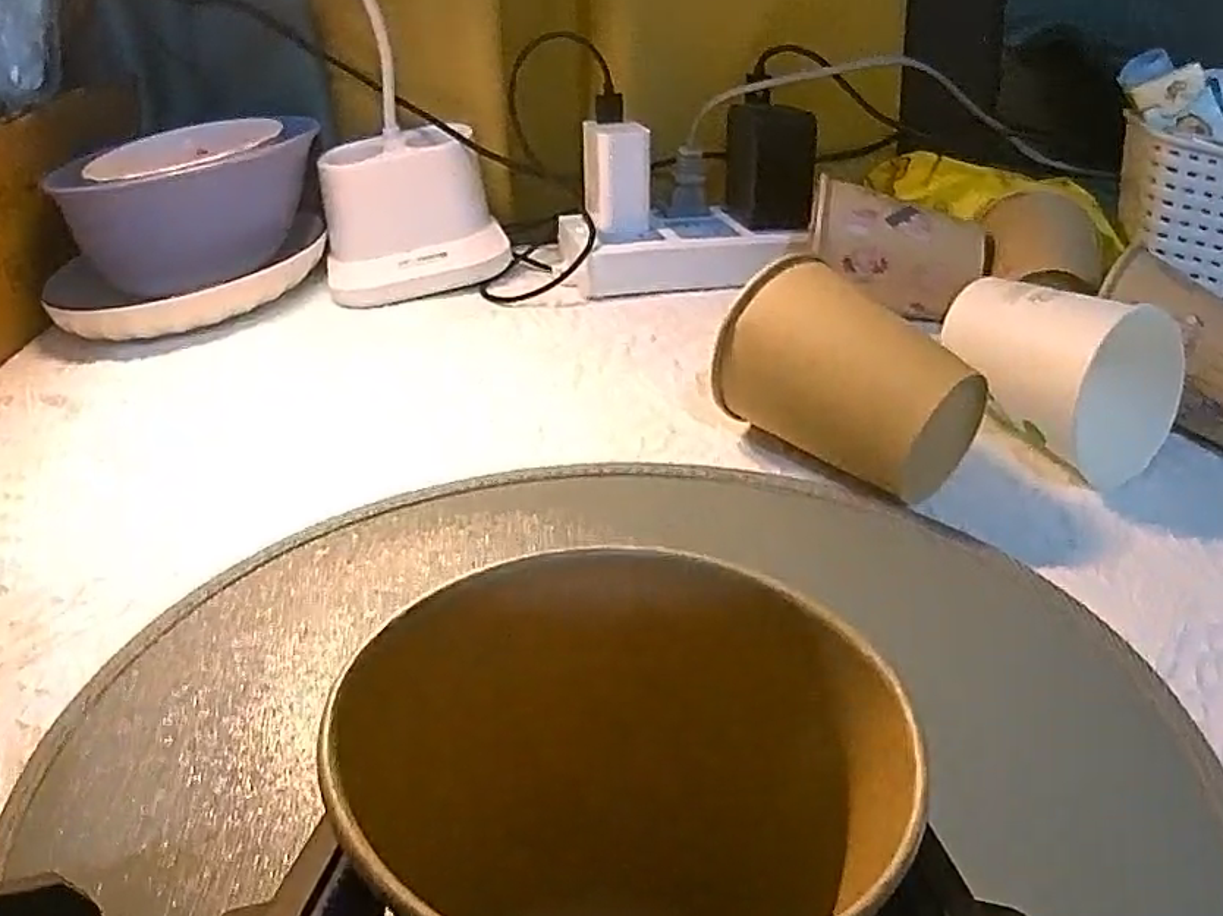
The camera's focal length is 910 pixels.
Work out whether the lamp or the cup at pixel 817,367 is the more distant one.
The lamp.

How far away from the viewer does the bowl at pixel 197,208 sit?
~397 millimetres.

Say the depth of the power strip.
~443 millimetres.

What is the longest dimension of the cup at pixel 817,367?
~93 millimetres.

